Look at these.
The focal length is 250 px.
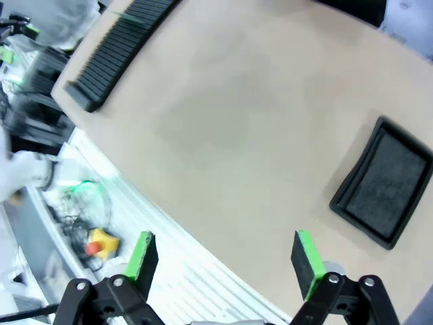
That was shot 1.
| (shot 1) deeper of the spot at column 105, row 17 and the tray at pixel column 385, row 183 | The spot at column 105, row 17. |
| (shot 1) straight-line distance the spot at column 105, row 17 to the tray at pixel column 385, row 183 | 92.8cm. |
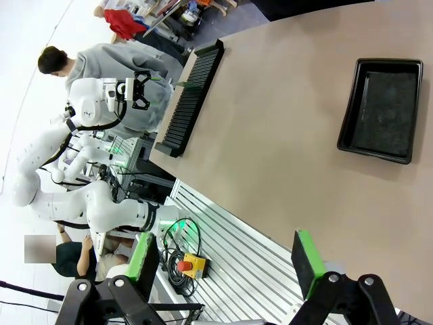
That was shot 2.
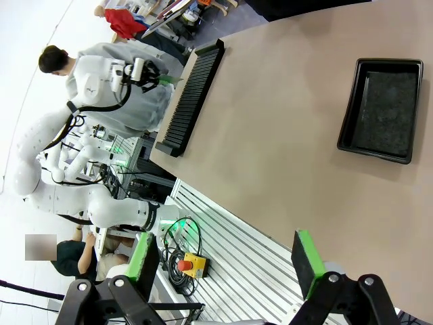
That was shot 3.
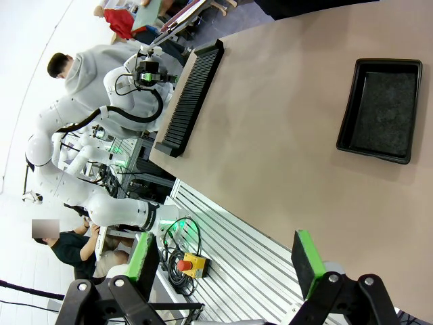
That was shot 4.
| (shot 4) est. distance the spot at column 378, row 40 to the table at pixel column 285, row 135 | 30.6cm. |
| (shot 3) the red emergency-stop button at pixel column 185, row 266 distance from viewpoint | 77.3cm. |
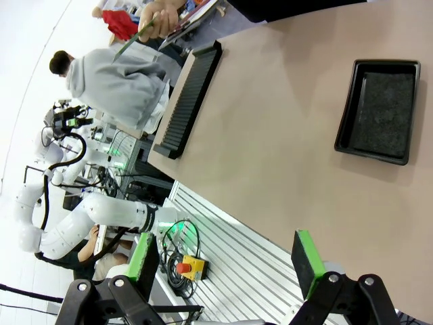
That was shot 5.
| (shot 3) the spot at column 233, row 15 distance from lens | 286.9cm. |
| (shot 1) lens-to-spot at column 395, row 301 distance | 30.3cm. |
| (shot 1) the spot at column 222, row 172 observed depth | 45.9cm. |
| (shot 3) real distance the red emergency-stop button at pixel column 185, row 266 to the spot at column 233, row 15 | 321.0cm. |
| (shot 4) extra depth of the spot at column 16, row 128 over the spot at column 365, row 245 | 305.9cm. |
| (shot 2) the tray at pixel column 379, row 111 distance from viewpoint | 34.9cm. |
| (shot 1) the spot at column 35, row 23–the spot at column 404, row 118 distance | 153.6cm. |
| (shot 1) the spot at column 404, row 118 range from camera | 34.8cm. |
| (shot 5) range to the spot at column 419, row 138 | 29.0cm. |
